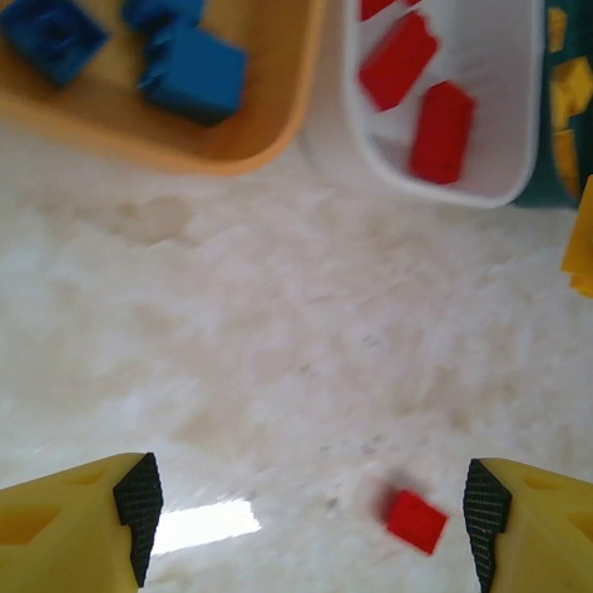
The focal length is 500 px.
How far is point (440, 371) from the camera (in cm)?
38.3
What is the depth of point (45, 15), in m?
0.202
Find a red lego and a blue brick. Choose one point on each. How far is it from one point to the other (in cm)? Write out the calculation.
Red lego: at (446, 114), depth ~ 34.5 cm
Blue brick: at (193, 77), depth ~ 23.0 cm
Gap in the image plane ~ 15.3 cm
Depth gap = 34.5 - 23.0 = 11.5 cm
Total distance = sqrt(gap in the image plane**2 + depth gap**2) = sqrt(15.3**2 + 11.5**2) = 19.1 cm
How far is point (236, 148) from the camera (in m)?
0.245
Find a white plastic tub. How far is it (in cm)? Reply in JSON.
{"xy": [490, 35], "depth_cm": 35.7}
